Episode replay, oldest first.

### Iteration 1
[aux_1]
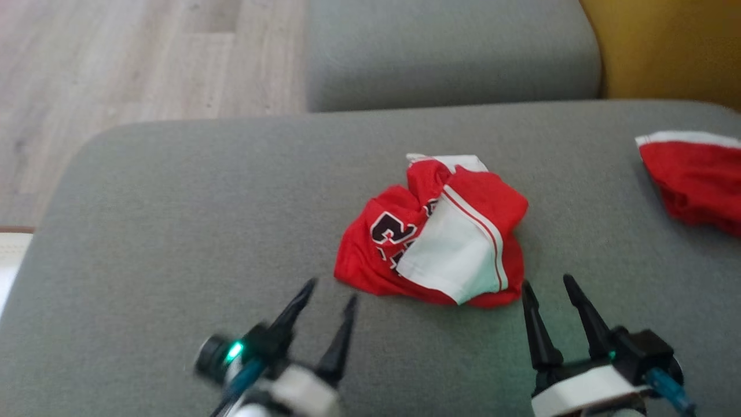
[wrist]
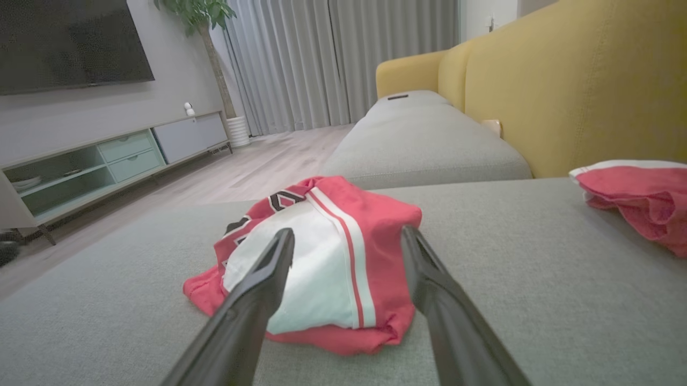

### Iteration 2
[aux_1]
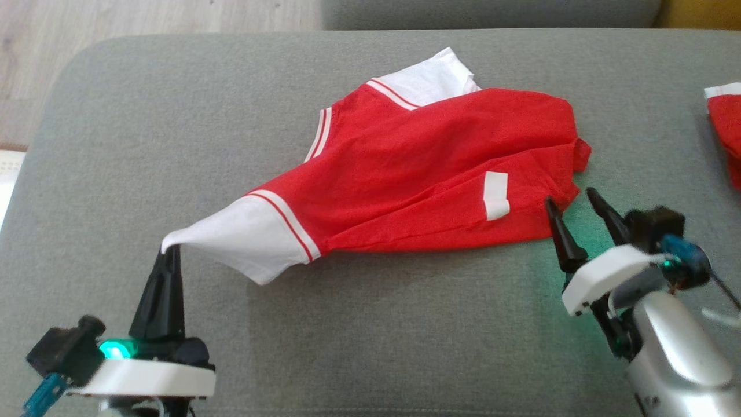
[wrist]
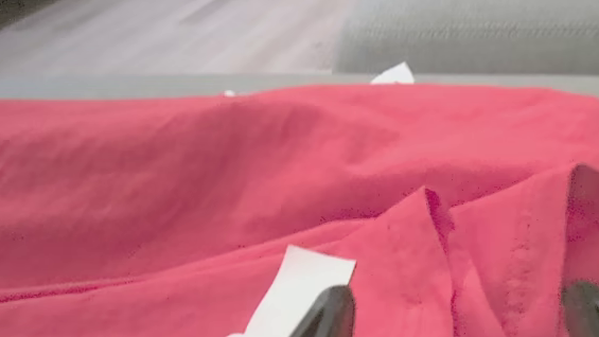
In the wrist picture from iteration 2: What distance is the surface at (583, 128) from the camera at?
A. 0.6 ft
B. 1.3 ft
A
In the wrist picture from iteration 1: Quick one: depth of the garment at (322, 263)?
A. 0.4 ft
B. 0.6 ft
B
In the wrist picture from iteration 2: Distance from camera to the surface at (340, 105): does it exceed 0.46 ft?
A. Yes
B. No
A
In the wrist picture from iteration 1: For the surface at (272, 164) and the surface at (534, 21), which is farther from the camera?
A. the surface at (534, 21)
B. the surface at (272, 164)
B
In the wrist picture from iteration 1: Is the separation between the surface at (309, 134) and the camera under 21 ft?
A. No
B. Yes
B
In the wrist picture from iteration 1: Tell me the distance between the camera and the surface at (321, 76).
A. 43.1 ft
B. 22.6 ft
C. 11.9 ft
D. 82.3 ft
C
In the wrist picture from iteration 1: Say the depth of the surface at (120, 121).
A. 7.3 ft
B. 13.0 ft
A
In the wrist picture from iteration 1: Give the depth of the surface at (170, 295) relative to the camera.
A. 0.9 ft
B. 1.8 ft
A
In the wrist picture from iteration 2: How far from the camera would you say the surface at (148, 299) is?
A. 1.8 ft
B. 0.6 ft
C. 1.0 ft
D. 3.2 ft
B
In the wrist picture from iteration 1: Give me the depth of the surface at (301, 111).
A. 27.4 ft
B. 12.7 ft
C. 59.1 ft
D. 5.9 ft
B
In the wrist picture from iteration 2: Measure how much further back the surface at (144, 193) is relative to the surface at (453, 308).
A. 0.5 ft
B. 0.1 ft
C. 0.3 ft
C
